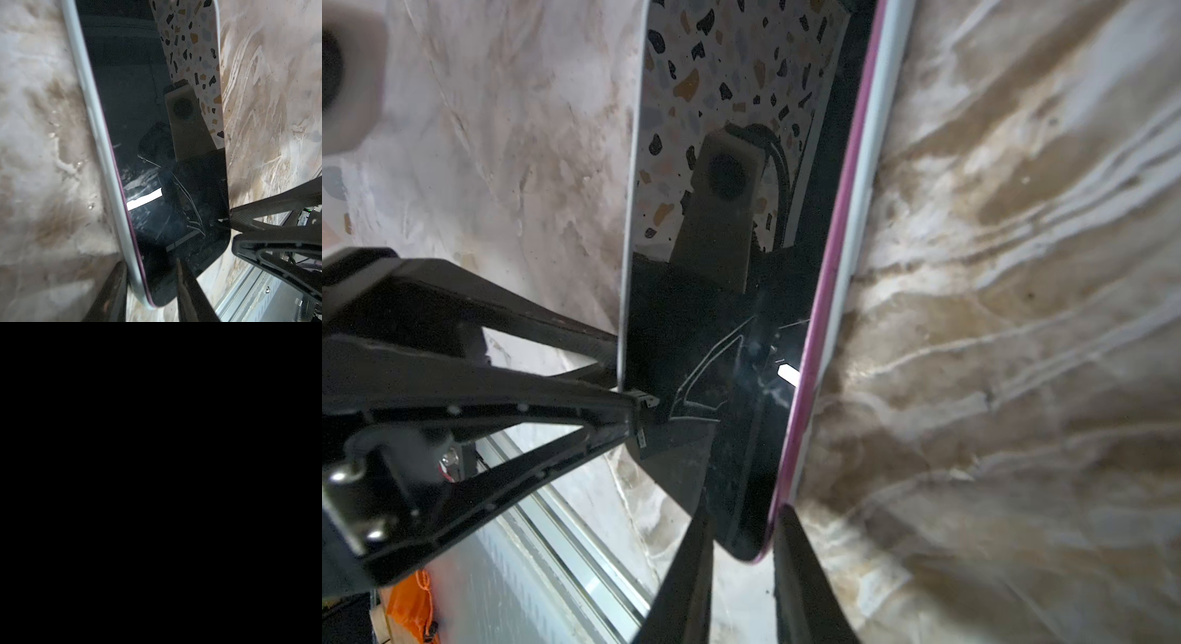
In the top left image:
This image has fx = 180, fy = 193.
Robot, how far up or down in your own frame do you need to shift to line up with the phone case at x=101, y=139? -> Up: 6.4 cm.
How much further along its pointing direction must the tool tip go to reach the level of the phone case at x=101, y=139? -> 1.1 cm.
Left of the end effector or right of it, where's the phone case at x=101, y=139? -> Left.
